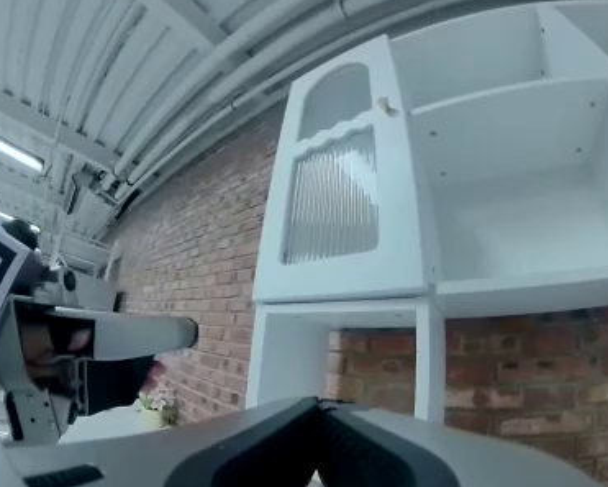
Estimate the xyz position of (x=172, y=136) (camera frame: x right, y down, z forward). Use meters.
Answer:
(-0.961, -0.797, 1.673)

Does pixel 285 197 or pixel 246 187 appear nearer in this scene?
pixel 285 197

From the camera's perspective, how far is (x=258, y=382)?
37.4 centimetres

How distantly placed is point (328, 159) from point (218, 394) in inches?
35.69

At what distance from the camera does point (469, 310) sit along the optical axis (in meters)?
0.364

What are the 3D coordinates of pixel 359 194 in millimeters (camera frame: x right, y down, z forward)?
(89, -80, 391)

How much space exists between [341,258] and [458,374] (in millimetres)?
400

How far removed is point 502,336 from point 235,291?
91.0 cm

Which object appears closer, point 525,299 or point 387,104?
point 525,299

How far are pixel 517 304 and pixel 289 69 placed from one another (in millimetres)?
1427

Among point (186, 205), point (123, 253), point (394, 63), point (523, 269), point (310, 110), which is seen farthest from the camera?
point (123, 253)

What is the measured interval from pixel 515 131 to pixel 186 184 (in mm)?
1934

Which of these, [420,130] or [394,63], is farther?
[394,63]

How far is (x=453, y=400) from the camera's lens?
422mm

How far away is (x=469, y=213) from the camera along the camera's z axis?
0.500 meters

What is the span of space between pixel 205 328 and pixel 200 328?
0.039m

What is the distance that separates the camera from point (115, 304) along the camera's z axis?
6.457 feet

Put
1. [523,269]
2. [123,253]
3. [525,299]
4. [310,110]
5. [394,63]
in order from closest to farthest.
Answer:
[525,299]
[523,269]
[394,63]
[310,110]
[123,253]

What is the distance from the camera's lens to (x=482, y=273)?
0.441 metres

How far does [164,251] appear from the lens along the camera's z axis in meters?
1.582

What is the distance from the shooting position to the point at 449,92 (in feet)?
2.006

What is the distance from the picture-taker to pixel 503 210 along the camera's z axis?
1.493 feet

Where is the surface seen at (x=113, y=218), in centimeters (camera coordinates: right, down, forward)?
(-267.1, -40.3, 305.1)
